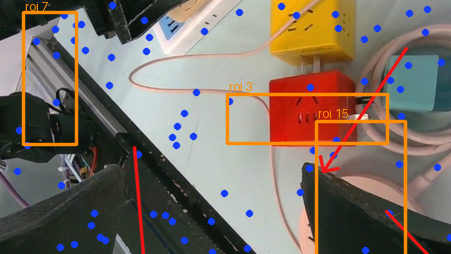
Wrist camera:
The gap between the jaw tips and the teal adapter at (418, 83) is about eighteen centimetres.
